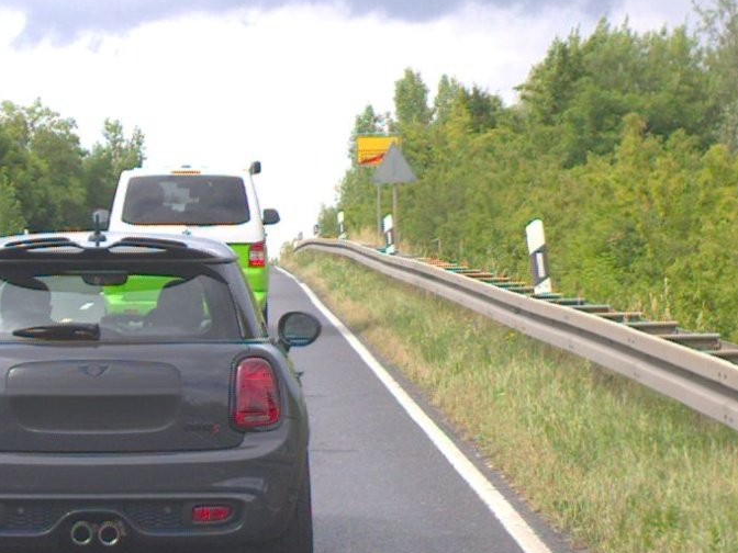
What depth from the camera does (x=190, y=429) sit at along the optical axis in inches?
555

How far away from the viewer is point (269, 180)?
42.0m

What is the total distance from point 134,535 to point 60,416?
0.78 m

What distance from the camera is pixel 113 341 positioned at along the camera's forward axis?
47.1 ft

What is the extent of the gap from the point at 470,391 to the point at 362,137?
49643 mm

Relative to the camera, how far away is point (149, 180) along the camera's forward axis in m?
42.0

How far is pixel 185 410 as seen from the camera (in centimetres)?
1444

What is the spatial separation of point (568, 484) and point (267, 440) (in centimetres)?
592

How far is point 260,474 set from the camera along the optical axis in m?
14.2

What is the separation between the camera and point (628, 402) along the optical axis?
24.4 meters

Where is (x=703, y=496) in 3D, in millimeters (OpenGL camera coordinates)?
(1502, -983, -17034)

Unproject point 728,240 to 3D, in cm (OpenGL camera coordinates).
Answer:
(391, 39, -4123)

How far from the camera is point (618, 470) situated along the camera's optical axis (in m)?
19.1

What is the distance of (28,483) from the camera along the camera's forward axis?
1423cm

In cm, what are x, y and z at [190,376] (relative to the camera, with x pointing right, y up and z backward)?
(-68, -38, -1430)
